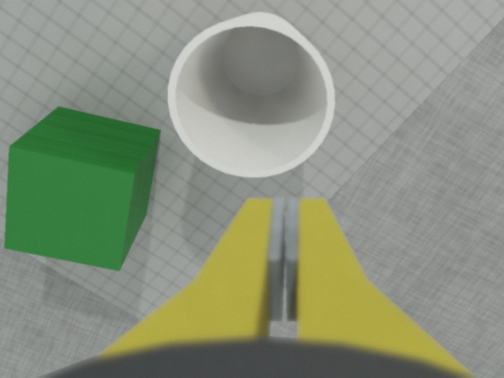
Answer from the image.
Could you estimate how far the spot at pixel <206, 170> is from the camera? A rough figure will do. Tell me briefly.

Estimated at 31 cm.

Sideways distance, fingertips to the spot at pixel <206, 170>? A rough figure will do. Tell me briefly.

5 cm left, approximately.

What left-right shift would put the TCP in line with the block at <79, 188>? A rough figure will do. Tell me briefly.

Best guess: 10 cm left.

How far forward until the jaws are level with the cup at <251, 96>? A rough figure will do. Tell me briefly.

18 cm ahead.

Does the cup at <251, 96> lie on the left-hand or right-hand side of the gripper? Tell me briefly.

The cup at <251, 96>? left.

By how much should the gripper move forward to bring its tips level with the block at <79, 188>? A rough figure will do. Tell me briefly.

Close to 12 cm.

